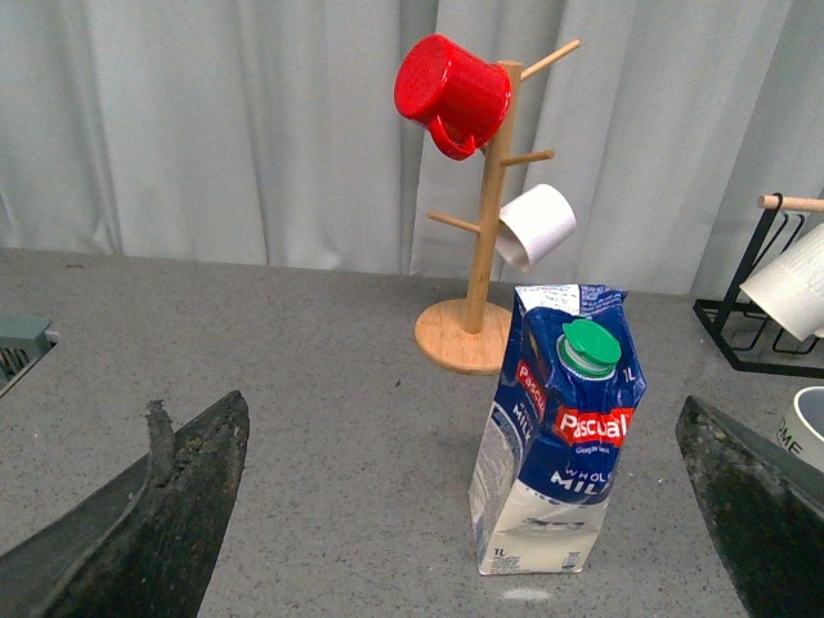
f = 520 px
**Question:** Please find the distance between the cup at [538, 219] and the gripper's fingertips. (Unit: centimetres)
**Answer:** 43.8 cm

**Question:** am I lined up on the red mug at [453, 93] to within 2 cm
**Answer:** No

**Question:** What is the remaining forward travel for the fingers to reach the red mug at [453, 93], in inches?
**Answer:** 13.5 in

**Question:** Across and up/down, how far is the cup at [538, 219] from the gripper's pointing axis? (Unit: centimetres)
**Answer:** Right by 11.7 cm, down by 10.4 cm

